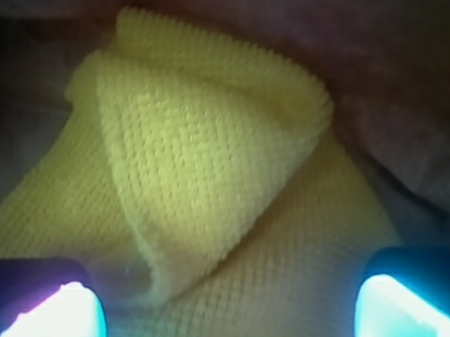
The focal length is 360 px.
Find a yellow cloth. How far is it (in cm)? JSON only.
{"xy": [214, 207], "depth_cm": 7.1}
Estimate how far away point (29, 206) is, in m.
0.089
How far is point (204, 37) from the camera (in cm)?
7.8
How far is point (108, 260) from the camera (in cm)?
8.3
